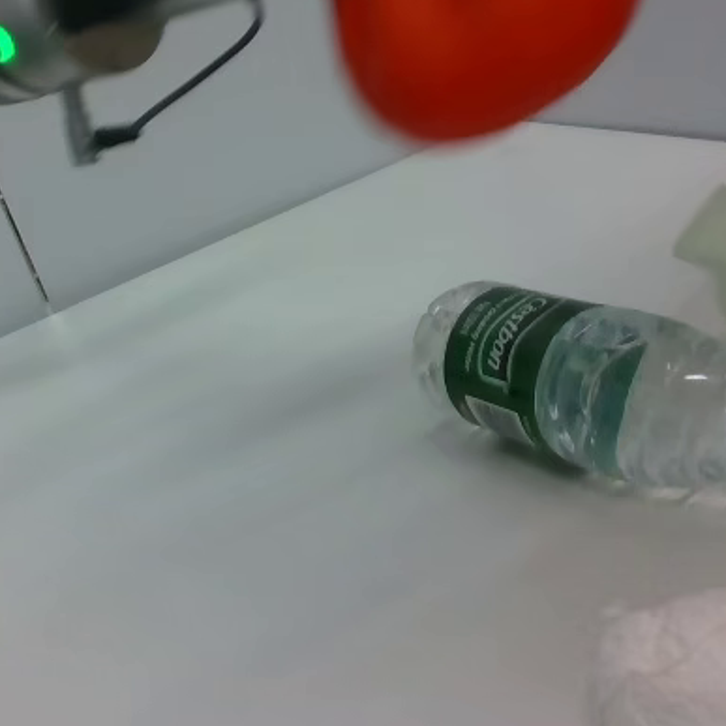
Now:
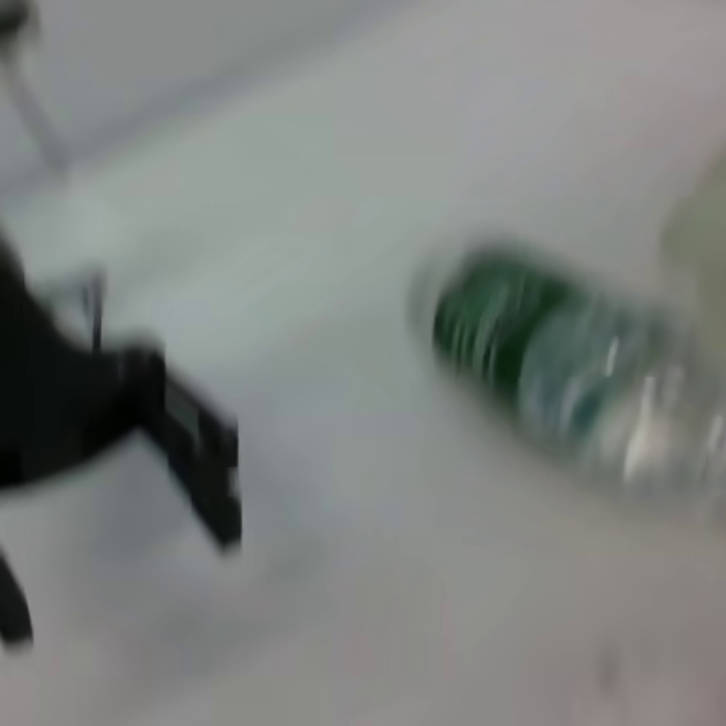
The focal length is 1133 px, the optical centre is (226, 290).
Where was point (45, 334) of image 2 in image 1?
moved
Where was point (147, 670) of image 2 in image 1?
[139, 660]
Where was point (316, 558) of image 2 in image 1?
[316, 556]
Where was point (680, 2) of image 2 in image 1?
[641, 138]
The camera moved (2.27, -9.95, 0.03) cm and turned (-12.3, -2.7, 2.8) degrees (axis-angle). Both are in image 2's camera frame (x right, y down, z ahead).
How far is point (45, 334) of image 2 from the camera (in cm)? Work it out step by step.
Match in image 1: it moved, so can't triangulate
Estimated depth: about 37.6 cm
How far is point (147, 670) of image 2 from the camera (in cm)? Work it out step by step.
Match in image 1: (139, 660)
Lens distortion: small
Without the rotation = (139, 660) rotated by (12.3, 2.7, -2.8) degrees = (207, 407)
Shift in y = 407 - 670 = -263 px
Pixels from centre = 407 - 290 = 117 px
Depth = (focal length * move down - pixels from centre * move ahead) / shift = (1133 * (-9.95) - 117 * 0.03) / (-263) = (-11273.35 - 3.51) / (-263) = -11276.86 / (-263) = 42.9 cm
